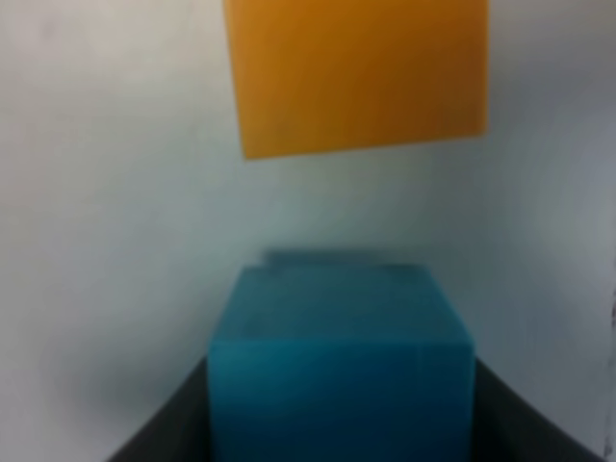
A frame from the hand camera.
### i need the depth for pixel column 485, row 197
5.6in

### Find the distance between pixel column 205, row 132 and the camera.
5.1in

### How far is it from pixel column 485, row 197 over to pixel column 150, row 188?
3.1in

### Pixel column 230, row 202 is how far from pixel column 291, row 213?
0.6in

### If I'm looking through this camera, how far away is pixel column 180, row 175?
5.2in

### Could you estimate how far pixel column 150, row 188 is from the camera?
5.3in

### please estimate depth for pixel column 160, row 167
5.2in

